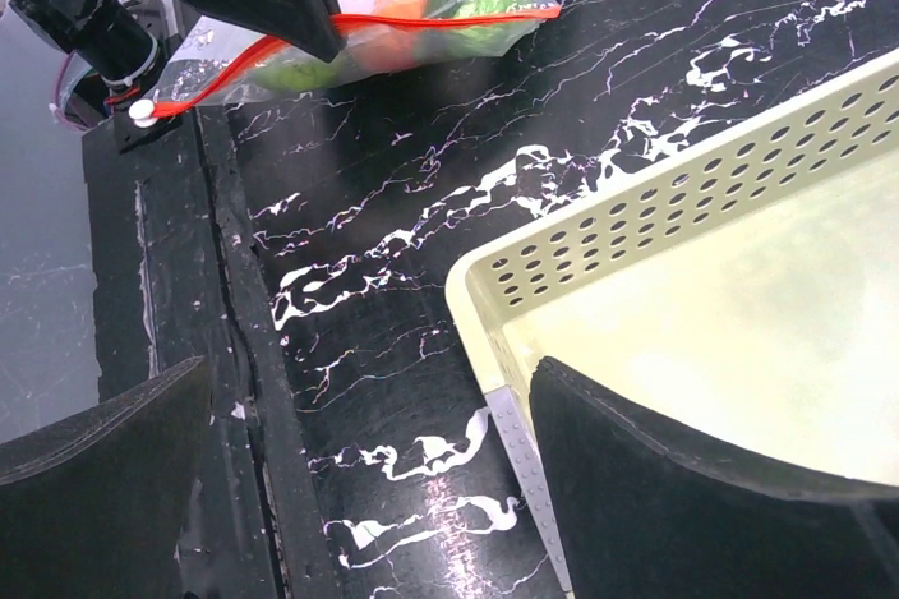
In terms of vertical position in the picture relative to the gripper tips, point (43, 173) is further up.
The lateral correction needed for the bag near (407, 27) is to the right.
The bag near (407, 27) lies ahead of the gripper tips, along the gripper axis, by 18.5 cm.
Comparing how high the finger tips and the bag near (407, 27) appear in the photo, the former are lower.
